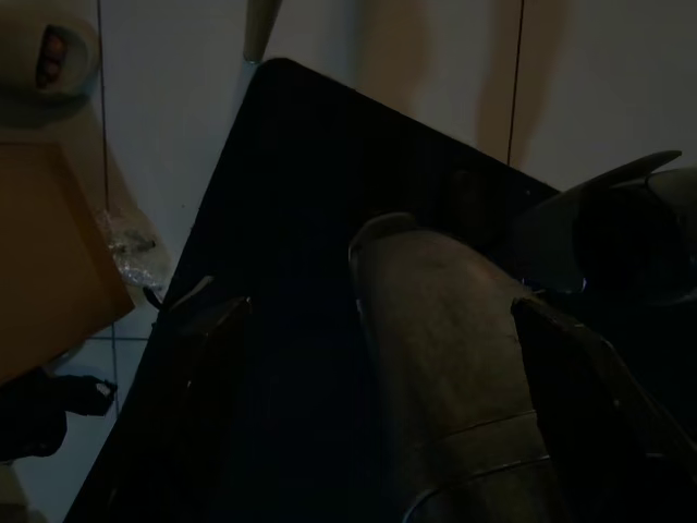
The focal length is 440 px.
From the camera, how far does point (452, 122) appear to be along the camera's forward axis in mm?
608

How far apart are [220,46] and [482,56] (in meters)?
0.356

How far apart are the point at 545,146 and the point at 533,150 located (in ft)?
0.062

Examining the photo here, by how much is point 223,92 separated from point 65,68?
20.0cm

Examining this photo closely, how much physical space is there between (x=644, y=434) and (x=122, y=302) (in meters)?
0.574

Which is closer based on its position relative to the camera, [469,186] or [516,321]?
[516,321]

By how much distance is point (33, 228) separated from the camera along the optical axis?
0.462 m

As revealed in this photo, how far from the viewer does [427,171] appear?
0.621m

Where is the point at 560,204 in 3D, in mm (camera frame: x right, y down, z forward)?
(193, -55, 400)

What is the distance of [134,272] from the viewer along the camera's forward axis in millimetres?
596

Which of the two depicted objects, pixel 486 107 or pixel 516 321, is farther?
pixel 486 107

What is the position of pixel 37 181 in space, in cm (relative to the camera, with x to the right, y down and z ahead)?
(-34.9, -9.3, 47.9)

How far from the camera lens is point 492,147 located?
24.37 inches

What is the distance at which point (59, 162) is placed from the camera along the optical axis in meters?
0.508

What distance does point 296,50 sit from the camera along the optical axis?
56.8 centimetres

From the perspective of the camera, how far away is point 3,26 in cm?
50.1

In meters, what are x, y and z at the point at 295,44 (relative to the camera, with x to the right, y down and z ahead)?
(-0.072, -0.288, 0.565)

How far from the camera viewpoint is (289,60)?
0.571 m

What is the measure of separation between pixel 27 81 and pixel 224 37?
9.76 inches

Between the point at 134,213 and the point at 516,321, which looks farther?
the point at 134,213

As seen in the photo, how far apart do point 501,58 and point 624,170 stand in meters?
0.338
